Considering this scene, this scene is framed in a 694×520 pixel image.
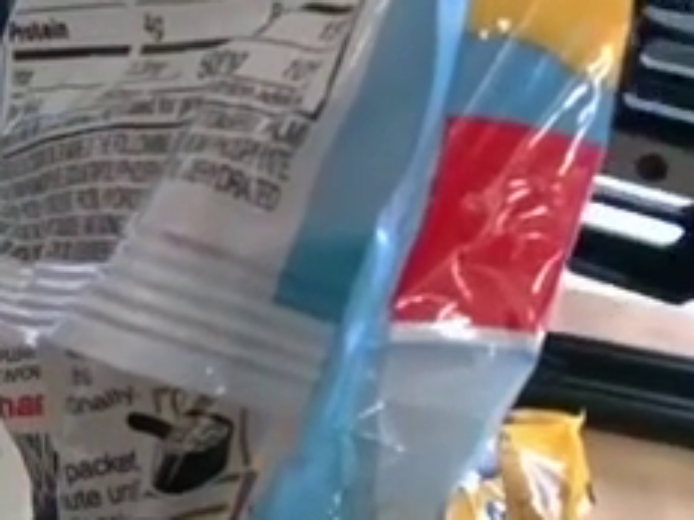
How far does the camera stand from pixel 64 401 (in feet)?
0.26

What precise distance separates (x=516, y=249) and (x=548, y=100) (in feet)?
0.04

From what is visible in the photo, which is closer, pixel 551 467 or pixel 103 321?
pixel 103 321

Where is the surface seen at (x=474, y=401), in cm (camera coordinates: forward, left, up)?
(7.5, -0.9, -1.1)

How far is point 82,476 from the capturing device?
0.253 ft

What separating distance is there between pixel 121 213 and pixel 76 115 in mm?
13

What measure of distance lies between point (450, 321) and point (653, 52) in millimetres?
173

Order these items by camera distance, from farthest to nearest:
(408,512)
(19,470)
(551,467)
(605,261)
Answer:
(551,467) → (19,470) → (605,261) → (408,512)

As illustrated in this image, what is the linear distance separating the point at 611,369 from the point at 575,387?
3.8 cm

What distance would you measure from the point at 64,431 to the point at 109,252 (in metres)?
0.02

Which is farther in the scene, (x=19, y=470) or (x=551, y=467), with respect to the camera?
(x=551, y=467)

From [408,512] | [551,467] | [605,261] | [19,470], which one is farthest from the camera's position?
[551,467]

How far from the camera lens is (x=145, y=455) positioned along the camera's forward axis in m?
0.08

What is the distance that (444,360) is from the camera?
2.93 inches

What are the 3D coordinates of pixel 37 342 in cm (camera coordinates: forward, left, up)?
(7.8, 2.6, -0.7)

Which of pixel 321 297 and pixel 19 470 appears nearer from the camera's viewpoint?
pixel 321 297

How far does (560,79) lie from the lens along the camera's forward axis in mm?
80

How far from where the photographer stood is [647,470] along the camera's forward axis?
56.2cm

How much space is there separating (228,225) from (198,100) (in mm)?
13

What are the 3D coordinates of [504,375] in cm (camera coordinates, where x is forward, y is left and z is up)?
(7.6, -1.1, -0.9)

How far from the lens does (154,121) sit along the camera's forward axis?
85 mm

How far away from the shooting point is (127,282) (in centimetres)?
7.8

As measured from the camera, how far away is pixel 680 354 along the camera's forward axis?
0.66 meters
